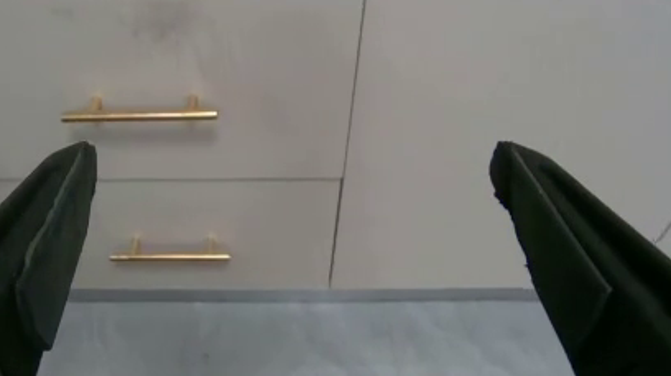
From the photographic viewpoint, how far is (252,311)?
0.80 metres

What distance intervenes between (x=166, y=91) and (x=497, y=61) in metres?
0.31

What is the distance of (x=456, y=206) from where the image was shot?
2.215 feet

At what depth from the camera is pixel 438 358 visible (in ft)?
2.59

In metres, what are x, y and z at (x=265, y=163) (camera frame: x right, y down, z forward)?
(-0.078, -0.027, 0.588)

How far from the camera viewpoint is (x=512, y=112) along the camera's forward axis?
57.4cm

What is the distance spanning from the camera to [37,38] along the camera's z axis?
0.44m

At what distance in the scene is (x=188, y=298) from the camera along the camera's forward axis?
78.8 cm

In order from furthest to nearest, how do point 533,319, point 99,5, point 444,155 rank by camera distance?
1. point 533,319
2. point 444,155
3. point 99,5

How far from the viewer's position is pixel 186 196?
2.009 ft

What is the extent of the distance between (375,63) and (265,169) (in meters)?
0.17

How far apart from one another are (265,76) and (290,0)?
8.0 centimetres

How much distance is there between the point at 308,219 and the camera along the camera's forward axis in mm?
666

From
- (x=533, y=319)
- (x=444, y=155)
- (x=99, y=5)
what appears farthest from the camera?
(x=533, y=319)

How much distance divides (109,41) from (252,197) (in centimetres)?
24.8

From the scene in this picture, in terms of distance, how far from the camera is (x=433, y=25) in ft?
1.60

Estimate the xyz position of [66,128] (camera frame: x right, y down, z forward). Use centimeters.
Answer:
(-27.6, -6.1, 51.8)

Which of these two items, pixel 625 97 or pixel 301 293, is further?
pixel 301 293

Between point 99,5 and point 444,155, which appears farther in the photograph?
point 444,155

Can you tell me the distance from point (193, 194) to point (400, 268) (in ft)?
1.04

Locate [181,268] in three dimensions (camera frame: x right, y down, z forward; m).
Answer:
(-0.212, 0.111, 0.725)

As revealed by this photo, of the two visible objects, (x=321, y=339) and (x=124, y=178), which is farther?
(x=321, y=339)

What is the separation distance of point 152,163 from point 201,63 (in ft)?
0.48
